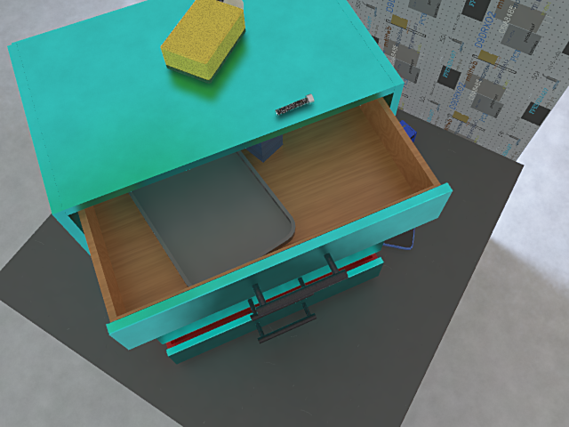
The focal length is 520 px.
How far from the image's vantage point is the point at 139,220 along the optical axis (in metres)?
0.68

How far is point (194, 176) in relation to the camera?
0.70 meters

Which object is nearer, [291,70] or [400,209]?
[400,209]

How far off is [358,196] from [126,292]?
0.32 meters

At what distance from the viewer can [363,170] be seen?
0.70 m

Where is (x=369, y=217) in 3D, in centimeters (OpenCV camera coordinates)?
(9.6, 0.5, 59.3)

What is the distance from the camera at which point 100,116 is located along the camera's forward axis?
646 millimetres

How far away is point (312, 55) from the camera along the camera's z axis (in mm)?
683

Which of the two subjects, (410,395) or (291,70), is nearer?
(291,70)

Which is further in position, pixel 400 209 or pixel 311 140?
pixel 311 140

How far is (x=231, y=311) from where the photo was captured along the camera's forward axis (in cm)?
87.9

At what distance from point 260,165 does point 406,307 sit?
1.512 ft

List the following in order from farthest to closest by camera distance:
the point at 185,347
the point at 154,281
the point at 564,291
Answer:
the point at 564,291, the point at 185,347, the point at 154,281

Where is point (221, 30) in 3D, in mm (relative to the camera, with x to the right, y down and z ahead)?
(-78, -228, 654)

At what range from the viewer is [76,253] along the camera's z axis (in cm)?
106.2

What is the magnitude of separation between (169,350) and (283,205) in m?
0.37

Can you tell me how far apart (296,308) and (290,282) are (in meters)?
0.10

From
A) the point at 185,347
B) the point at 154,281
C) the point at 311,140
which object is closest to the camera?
the point at 154,281

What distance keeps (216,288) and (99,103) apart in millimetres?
285

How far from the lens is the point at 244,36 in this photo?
70.1 centimetres

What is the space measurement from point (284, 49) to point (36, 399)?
1.48 metres

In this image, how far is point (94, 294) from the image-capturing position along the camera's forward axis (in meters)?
1.02

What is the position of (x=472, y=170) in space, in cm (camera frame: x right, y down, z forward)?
(40.5, -9.3, 113.0)
